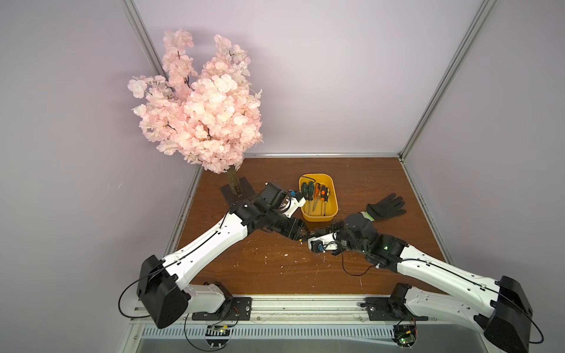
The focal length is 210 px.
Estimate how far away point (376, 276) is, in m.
0.828
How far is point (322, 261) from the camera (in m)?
0.855
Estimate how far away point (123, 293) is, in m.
0.413
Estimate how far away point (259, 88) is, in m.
1.323
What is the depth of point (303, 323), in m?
0.726
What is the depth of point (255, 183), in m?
1.109
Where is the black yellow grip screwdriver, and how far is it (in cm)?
(327, 190), 104.1 cm
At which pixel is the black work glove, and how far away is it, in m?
(391, 206), 1.002 m
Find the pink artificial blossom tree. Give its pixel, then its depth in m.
(209, 117), 0.591 m
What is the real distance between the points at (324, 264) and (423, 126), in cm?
82.9
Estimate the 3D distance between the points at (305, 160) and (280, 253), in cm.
54.2
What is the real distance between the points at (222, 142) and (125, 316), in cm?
44.6
